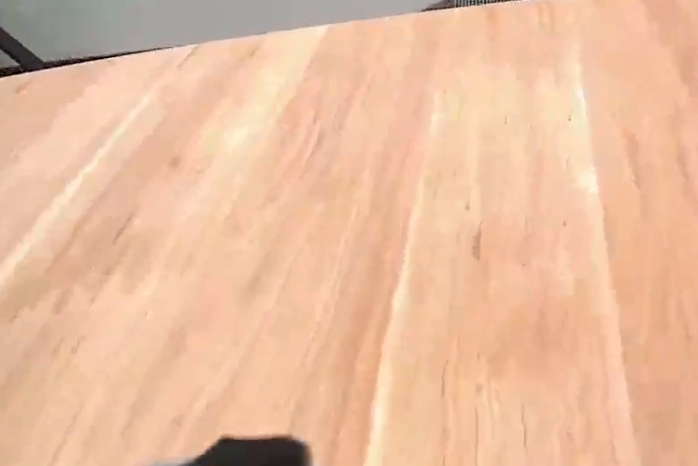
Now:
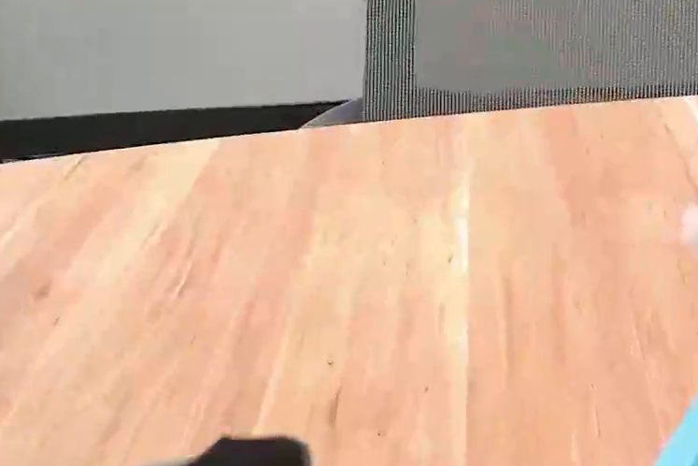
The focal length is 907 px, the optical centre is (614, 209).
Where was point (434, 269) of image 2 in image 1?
[554, 127]
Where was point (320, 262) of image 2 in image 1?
[442, 125]
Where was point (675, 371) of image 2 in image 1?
out of view
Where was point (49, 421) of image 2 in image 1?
[200, 266]
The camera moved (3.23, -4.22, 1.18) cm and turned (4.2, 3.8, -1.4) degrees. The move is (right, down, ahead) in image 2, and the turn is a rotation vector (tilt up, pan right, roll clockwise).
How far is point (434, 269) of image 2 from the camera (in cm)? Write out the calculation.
In image 1: (554, 127)
Lens distortion: small
Corrected for the turn = (554, 127) rotated by (-4.2, -3.8, 1.4) degrees = (495, 191)
Parallax in y = 191 - 269 = -78 px
Pixels from centre = 191 - 209 = -18 px
Depth = (focal length * move down - pixels from centre * move ahead) / parallax = (907 * (-4.22) - (-18) * 1.18) / (-78) = (-3827.54 - (-21.24)) / (-78) = -3806.3 / (-78) = 48.8 cm
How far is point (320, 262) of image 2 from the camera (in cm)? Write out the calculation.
In image 1: (442, 125)
Lens distortion: small
Corrected for the turn = (442, 125) rotated by (-4.2, -3.8, 1.4) degrees = (381, 186)
Parallax in y = 186 - 262 = -76 px
Pixels from centre = 186 - 209 = -23 px
Depth = (focal length * move down - pixels from centre * move ahead) / parallax = (907 * (-4.22) - (-23) * 1.18) / (-76) = (-3827.54 - (-27.14)) / (-76) = -3800.4 / (-76) = 50.0 cm
